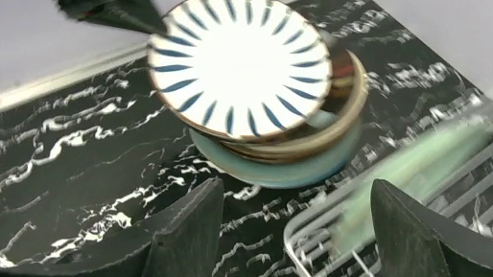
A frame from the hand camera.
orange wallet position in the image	orange wallet not found
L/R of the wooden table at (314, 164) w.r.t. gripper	no wooden table in view
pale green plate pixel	(421, 168)
